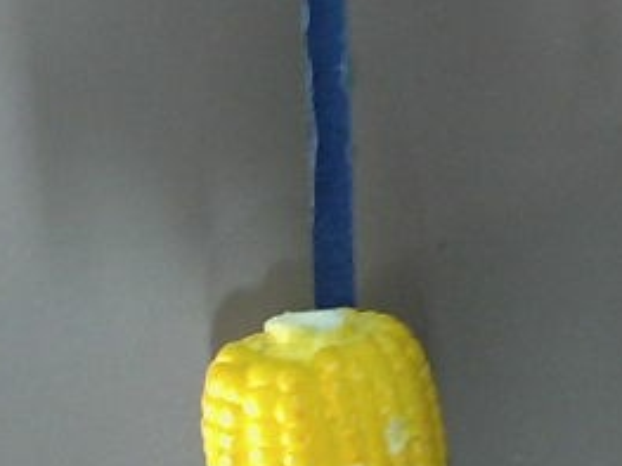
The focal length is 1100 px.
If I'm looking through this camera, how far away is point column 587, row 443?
Roughly 279 mm.
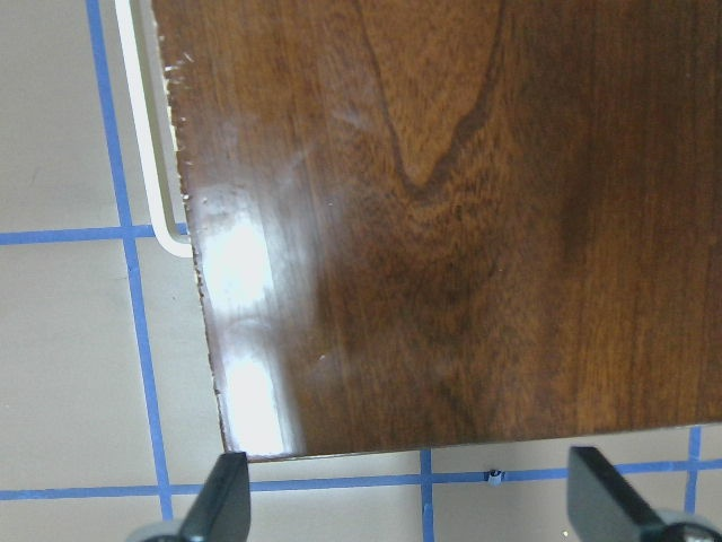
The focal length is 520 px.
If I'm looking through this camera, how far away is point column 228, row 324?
Roughly 230 mm.
